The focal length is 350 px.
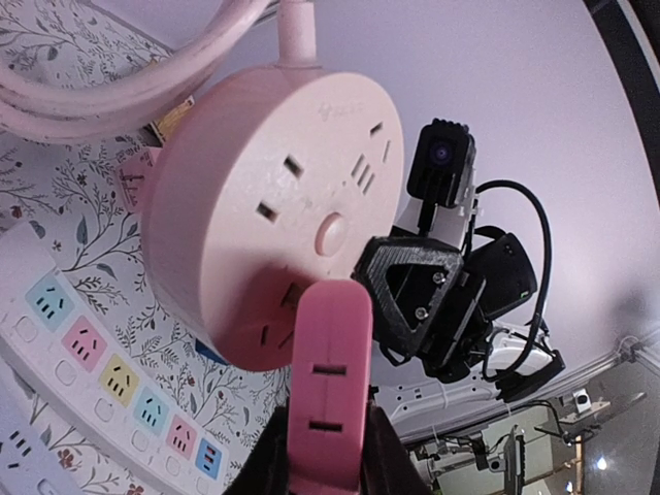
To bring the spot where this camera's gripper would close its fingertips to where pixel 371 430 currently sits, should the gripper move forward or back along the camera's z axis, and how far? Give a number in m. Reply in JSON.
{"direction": "back", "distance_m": 0.017}

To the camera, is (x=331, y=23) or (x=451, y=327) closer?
(x=451, y=327)

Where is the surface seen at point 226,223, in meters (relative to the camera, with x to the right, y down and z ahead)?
(-0.023, -0.005, 0.080)

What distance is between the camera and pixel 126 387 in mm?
238

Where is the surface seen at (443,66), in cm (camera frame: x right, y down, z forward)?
(23.6, -35.6, 62.3)

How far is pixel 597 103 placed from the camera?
22.82 inches

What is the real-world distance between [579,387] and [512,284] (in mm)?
689

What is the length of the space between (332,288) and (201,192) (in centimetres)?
3.7

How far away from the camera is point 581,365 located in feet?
2.166

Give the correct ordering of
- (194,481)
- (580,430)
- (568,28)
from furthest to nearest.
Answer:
(568,28)
(580,430)
(194,481)

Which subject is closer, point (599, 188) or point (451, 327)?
point (451, 327)

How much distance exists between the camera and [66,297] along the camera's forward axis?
214 mm

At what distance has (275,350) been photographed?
0.372 feet

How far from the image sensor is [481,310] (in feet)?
0.839

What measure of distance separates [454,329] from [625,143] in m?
0.767

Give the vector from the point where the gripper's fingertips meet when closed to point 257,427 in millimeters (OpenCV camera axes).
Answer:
(-98, 208, 349)

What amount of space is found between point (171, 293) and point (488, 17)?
80.5cm

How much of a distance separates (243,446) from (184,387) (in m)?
0.125

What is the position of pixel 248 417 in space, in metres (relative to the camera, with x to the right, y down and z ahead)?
(-0.108, 0.237, 0.432)

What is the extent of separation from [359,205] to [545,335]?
0.446 m

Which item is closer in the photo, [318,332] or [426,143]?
[318,332]

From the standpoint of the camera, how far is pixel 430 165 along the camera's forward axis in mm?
208

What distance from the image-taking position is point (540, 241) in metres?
0.647

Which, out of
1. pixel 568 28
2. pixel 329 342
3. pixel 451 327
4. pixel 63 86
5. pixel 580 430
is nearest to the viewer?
pixel 329 342

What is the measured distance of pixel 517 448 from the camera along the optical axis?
0.609m

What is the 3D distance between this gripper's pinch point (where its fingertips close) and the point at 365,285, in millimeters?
61

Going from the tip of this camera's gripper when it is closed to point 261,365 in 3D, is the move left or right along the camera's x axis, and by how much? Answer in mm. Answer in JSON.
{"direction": "left", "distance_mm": 22}
